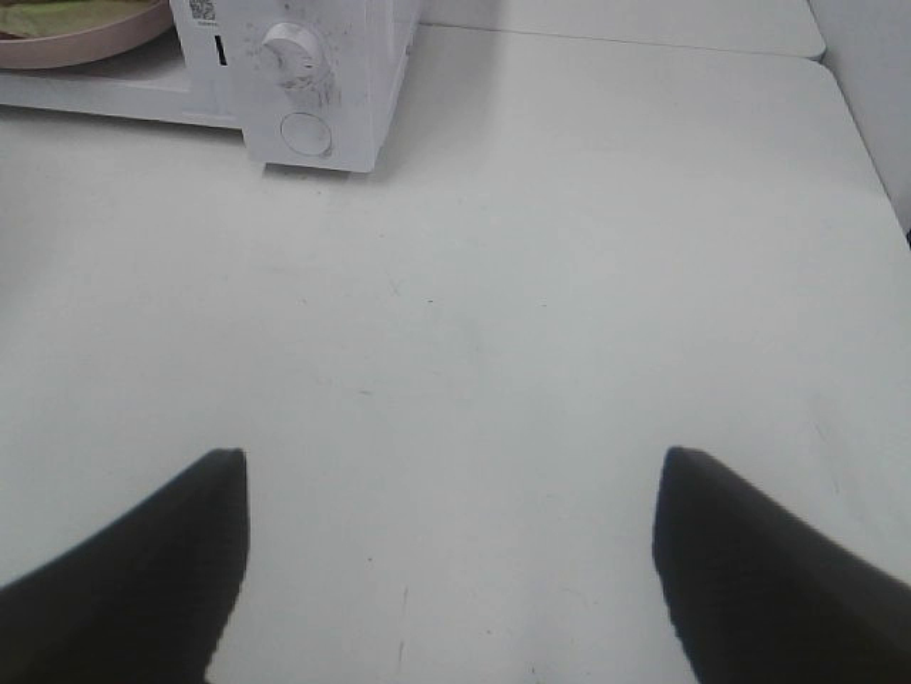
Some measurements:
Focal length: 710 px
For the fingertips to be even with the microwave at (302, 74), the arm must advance 367 millimeters.
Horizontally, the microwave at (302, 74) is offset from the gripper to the left.
